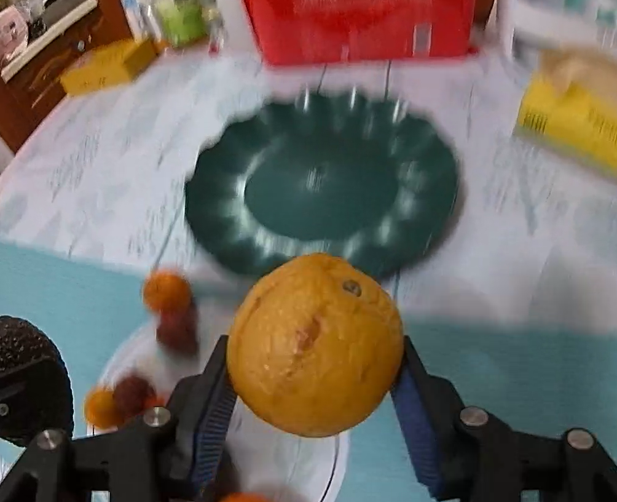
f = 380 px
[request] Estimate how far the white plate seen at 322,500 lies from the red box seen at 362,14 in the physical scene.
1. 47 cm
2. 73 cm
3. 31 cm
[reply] 1
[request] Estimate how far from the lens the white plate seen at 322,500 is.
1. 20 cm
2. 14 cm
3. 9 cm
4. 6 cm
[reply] 1
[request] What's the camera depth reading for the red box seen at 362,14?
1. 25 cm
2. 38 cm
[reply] 2
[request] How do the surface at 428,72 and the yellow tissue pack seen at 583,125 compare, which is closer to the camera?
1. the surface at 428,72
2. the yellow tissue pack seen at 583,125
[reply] 2
